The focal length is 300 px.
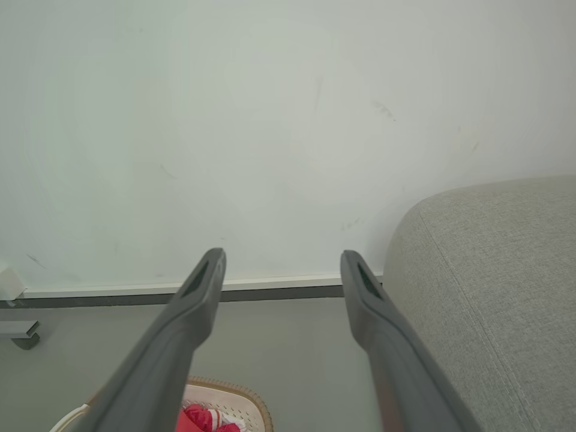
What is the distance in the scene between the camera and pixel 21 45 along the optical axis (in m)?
0.506

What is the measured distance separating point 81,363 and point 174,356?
2.689 ft

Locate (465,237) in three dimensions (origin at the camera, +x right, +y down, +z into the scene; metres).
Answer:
(0.198, 0.024, 0.323)

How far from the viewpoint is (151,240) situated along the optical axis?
0.690 metres

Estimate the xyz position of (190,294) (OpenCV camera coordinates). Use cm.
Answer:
(-2.9, 2.3, 8.3)

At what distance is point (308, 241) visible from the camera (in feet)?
2.131

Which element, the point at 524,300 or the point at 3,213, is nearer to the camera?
the point at 524,300

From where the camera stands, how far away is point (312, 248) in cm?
65.9

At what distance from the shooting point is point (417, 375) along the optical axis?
0.059m

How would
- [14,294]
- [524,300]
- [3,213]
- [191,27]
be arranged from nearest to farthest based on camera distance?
[524,300] < [191,27] < [3,213] < [14,294]

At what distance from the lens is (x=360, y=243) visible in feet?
2.096

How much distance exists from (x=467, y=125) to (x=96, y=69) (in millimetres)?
648

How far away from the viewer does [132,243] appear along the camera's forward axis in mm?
701

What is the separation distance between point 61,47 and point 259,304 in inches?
25.84

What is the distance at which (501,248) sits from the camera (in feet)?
0.944

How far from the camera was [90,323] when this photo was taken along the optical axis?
0.768 m

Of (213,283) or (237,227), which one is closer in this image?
(213,283)

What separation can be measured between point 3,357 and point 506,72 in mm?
1265

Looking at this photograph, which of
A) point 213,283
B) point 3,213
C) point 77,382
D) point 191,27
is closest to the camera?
point 213,283

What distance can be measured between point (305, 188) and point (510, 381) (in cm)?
44.7

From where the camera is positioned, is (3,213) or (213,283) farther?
(3,213)

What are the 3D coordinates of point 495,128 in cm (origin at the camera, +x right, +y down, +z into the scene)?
(35.2, -14.9, 50.0)

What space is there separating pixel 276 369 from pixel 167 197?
0.431m
